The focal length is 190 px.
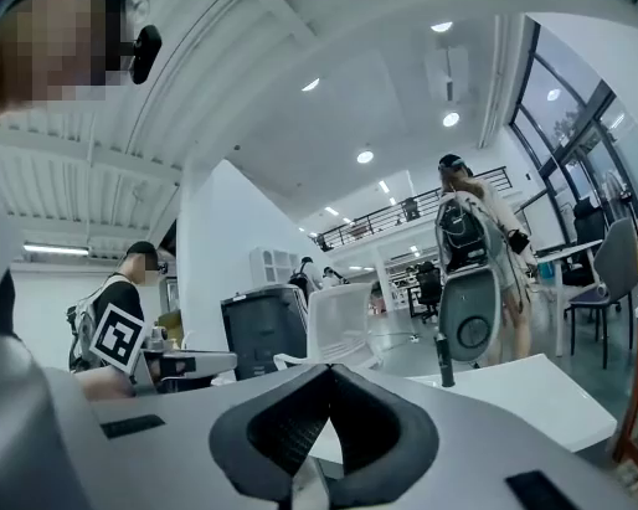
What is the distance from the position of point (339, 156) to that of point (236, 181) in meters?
3.072

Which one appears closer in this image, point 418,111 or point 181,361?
point 181,361

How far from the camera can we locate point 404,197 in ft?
19.240

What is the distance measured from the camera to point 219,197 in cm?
289.7

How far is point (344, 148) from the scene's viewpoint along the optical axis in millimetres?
4819

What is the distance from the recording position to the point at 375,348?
3.458ft

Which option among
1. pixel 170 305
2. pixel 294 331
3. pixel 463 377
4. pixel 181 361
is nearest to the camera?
pixel 181 361

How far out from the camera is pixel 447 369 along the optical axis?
0.457 m

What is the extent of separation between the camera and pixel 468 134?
4.259 meters

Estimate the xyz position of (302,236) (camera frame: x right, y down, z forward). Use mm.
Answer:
(-399, -446, 4485)

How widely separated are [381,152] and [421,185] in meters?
1.704

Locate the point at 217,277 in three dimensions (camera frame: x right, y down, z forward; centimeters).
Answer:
(-91.2, 18.7, 158.9)

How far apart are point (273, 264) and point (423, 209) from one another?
4805 millimetres

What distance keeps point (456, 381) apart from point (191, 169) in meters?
2.497

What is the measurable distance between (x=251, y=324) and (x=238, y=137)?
5.449 feet

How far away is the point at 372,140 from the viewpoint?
4.672 m

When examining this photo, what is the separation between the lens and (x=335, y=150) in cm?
487.3

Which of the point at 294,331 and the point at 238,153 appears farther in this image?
the point at 238,153

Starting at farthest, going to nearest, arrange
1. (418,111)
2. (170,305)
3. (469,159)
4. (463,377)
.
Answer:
(469,159) → (418,111) → (170,305) → (463,377)

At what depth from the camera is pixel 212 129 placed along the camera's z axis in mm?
1512

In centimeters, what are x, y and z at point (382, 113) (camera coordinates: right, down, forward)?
(146.9, -343.8, 388.4)

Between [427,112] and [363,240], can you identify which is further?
[363,240]

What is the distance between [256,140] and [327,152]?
1851 millimetres
